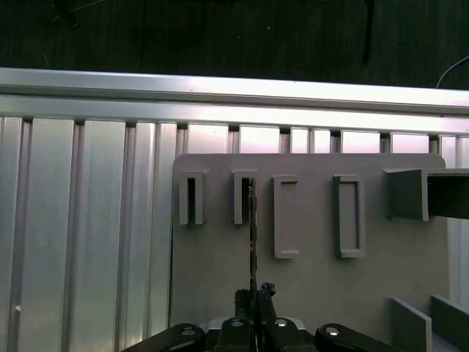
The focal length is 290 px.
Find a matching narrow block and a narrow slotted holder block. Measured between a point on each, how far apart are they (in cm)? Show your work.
Matching narrow block: pixel (286, 197), depth ≈ 20.7 cm
Narrow slotted holder block: pixel (349, 187), depth ≈ 20.9 cm
Gap in the image plane ≈ 4.6 cm
Depth gap = 20.9 - 20.7 = 0.2 cm
Total distance = sqrt(gap in the image plane^2 + depth gap^2) = sqrt(4.6^2 + 0.2^2) = 4.6 cm
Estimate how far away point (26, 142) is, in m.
0.22
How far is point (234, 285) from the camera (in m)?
0.21
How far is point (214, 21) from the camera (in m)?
1.05
